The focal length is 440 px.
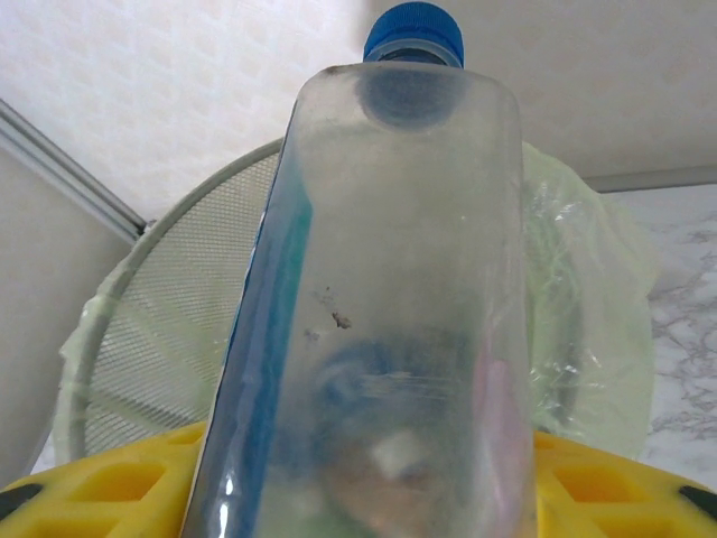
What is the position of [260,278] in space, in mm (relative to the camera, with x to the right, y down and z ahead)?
(-15, 1, 69)

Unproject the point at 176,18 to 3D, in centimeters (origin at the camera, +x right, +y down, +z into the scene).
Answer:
(-18.6, -25.9, 44.6)

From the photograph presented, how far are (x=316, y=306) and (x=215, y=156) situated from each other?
2.025 feet

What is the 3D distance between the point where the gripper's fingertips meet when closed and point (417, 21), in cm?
11.3

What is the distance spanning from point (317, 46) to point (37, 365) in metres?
0.628

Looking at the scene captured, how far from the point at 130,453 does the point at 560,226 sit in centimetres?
16.1

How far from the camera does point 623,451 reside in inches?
5.56

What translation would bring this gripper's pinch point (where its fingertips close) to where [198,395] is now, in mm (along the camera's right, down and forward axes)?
(-115, 52, 222)

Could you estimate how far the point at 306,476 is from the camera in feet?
0.178

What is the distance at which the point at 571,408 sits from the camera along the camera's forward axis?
14.7 centimetres

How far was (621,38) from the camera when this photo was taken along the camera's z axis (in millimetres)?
393

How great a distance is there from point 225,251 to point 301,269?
0.269 meters

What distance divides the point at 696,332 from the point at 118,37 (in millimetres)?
659

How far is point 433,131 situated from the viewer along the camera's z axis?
8.2cm

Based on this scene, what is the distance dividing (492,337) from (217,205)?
0.271 metres

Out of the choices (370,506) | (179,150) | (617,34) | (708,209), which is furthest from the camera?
(179,150)

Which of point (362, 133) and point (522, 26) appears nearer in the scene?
point (362, 133)

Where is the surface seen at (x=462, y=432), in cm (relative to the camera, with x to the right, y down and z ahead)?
(1.3, 2.0, 5.6)

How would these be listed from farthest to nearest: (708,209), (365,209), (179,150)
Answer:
(179,150)
(708,209)
(365,209)

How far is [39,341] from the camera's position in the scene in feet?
2.221

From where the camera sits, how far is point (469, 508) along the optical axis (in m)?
0.052

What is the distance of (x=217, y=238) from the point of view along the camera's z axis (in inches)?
12.32

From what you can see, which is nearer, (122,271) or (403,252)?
(403,252)

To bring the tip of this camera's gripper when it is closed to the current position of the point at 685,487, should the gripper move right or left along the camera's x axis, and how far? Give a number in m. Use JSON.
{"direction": "right", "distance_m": 0.047}

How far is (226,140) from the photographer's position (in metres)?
0.592

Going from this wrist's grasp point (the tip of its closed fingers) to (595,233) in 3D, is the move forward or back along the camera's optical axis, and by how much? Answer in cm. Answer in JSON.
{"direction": "forward", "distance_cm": 7.0}

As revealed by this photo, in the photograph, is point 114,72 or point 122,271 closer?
point 122,271
